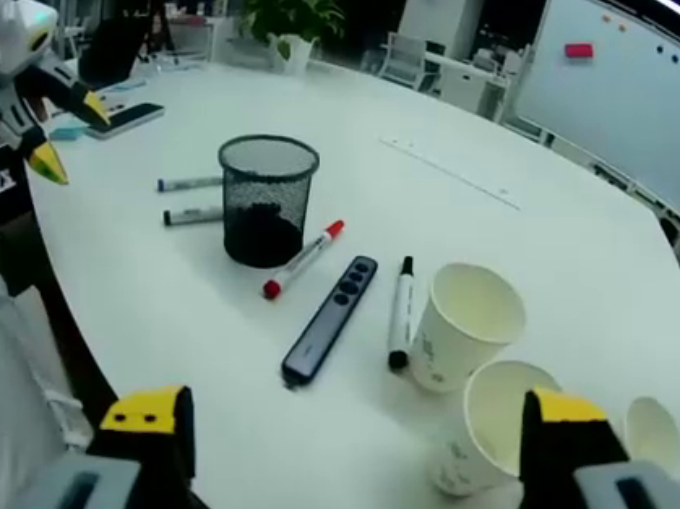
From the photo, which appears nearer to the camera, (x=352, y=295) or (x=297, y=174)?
(x=297, y=174)

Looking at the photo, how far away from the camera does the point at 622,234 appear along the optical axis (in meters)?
0.558

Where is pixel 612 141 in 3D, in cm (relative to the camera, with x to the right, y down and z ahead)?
(100.5, -40.2, 91.5)

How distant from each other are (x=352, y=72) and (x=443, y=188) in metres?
0.998

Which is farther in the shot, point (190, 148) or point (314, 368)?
point (190, 148)

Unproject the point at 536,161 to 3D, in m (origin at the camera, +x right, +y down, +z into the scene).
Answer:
(0.526, -0.245, 0.786)

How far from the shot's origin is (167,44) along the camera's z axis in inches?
36.96

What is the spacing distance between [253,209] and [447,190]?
0.351m

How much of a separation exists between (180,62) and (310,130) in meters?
0.772

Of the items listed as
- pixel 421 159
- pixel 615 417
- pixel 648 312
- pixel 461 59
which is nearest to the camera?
pixel 615 417

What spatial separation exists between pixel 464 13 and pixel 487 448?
6268 millimetres

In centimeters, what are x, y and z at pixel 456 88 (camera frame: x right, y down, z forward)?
(110.8, -158.6, 285.8)

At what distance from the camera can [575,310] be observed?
0.339 metres

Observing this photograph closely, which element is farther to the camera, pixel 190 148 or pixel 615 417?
pixel 190 148

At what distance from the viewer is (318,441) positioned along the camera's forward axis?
7.86 inches

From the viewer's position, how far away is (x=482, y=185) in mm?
559

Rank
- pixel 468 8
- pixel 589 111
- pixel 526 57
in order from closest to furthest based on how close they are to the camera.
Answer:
pixel 589 111, pixel 526 57, pixel 468 8

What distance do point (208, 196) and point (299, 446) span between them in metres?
0.305

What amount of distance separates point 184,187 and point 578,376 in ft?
1.616

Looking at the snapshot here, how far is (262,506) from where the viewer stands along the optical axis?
0.158m

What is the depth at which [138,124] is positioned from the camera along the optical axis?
526 millimetres

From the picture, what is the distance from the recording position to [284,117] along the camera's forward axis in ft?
2.157

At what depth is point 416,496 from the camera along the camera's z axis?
175mm
